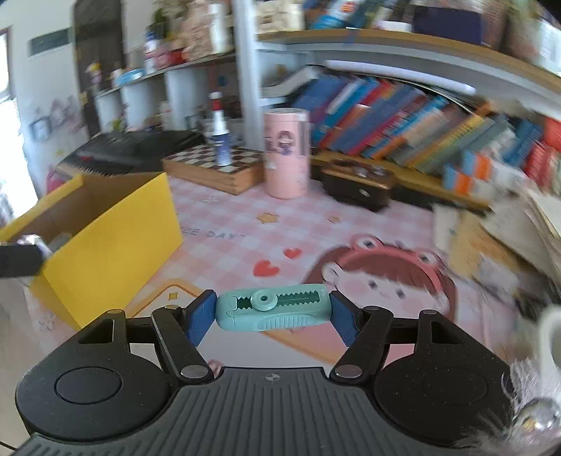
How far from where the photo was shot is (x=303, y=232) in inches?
15.55

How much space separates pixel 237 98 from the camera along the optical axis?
2.657ft

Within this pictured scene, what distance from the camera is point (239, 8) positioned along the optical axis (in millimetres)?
420

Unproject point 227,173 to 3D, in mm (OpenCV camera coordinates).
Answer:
(-83, -117, 499)

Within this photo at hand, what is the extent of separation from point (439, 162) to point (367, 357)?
53.3 cm

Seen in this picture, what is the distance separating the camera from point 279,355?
23.1 centimetres

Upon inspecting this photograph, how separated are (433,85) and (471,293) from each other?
1.275 ft

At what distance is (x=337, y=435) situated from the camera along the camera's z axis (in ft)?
0.12

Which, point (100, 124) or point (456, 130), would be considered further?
point (100, 124)

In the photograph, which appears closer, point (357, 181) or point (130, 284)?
point (130, 284)

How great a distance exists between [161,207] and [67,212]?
23.3 cm

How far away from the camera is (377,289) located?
11.39 inches

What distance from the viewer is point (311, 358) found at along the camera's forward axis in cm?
22.5

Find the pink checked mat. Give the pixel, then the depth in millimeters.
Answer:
(228,232), 407 millimeters

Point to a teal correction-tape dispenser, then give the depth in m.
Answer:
[272,310], 0.122 m

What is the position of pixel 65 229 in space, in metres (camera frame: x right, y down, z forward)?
(-0.380, -0.006, 0.376)

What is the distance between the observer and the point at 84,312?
8.92 inches

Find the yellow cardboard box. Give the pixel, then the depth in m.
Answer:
(105, 253), 0.250 m

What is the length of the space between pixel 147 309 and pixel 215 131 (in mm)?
364

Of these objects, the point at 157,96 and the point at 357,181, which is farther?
the point at 157,96
